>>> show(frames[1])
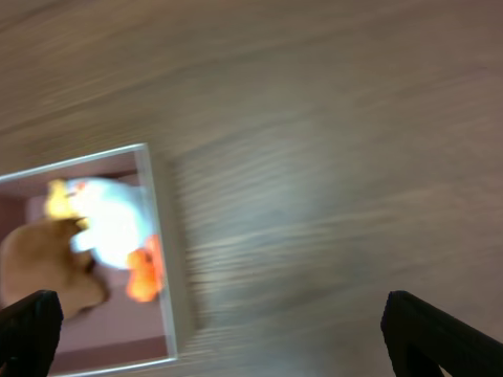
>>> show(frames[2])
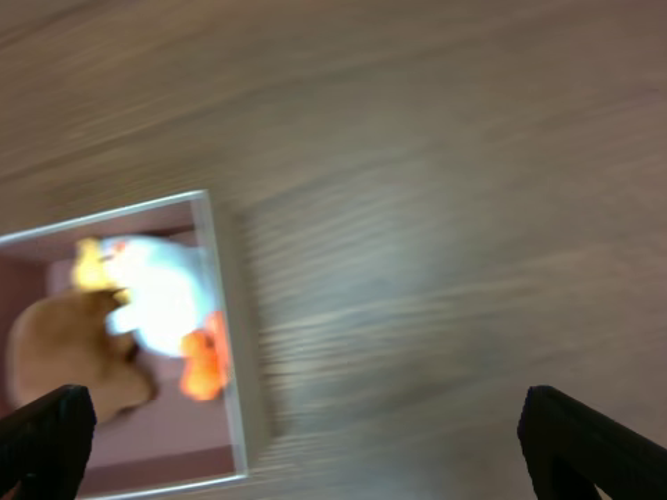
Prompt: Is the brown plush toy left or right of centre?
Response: Left.

